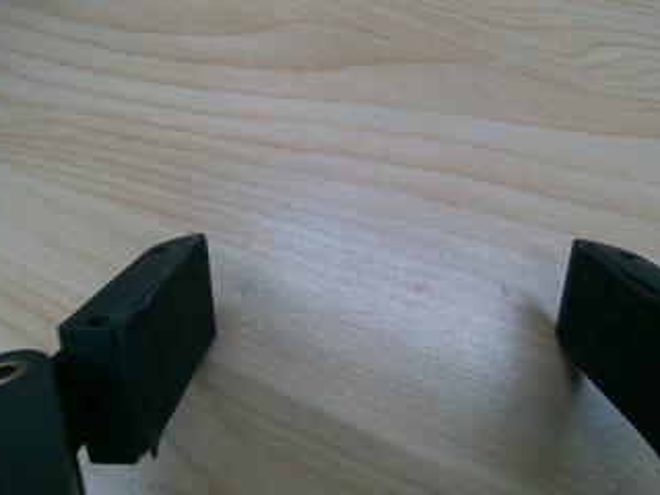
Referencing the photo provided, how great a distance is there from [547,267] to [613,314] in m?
0.035

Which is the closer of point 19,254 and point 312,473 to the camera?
point 312,473

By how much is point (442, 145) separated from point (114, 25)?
0.116m

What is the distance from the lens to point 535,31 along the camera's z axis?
146 mm

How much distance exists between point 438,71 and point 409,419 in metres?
0.103

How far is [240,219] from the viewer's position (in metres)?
0.116

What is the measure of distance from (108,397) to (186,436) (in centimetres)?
3.5

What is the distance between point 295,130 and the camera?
0.423 feet

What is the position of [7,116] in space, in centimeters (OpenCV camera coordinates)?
(-9.5, -3.9, 13.5)

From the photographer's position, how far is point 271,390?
0.097 meters

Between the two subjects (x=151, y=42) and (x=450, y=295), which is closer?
(x=450, y=295)

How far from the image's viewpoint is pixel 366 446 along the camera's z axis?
91 mm

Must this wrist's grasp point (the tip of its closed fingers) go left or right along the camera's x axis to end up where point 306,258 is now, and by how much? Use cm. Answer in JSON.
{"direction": "left", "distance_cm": 1.9}

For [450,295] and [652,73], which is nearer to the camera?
[450,295]

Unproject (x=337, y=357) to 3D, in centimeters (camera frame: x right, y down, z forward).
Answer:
(0.2, 2.4, 9.9)

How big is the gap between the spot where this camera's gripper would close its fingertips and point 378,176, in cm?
2.7

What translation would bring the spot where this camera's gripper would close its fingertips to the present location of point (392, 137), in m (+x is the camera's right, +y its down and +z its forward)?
(0.005, -0.038, 0.015)

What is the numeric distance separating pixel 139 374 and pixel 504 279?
0.081 meters

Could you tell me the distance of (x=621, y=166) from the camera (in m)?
0.120

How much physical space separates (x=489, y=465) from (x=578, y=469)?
0.018m

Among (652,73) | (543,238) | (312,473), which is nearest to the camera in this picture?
(312,473)

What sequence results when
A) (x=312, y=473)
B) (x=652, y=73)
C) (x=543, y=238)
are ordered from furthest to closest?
(x=652, y=73) > (x=543, y=238) > (x=312, y=473)

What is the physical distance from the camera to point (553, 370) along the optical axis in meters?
0.096

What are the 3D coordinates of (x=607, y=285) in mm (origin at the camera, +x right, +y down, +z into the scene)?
(47, 7, 74)

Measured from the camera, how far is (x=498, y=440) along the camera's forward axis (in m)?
0.091

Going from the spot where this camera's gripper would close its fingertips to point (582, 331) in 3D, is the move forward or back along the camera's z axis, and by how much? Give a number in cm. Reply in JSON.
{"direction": "back", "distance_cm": 3.1}

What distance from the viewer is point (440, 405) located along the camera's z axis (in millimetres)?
94
